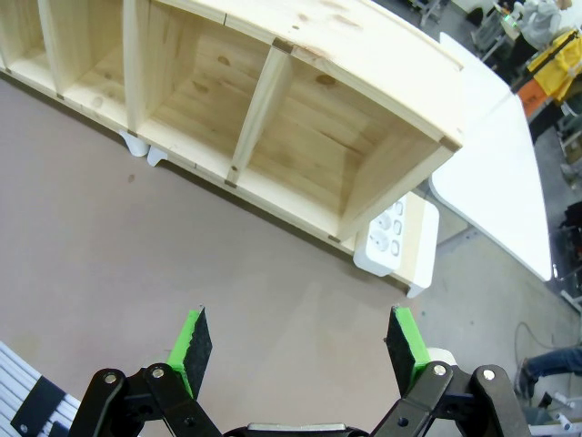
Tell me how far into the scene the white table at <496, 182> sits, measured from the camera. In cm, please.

It's roughly 93.0 centimeters from the lens.

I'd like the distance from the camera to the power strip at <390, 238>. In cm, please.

Its depth is about 53.9 centimeters.

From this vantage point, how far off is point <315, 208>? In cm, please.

It's roughly 53.8 centimeters from the lens.

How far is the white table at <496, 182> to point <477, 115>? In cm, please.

It's about 32.1 centimeters.

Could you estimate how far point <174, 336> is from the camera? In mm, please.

Its depth is about 446 millimeters.

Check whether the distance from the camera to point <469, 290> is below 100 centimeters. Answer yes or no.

No

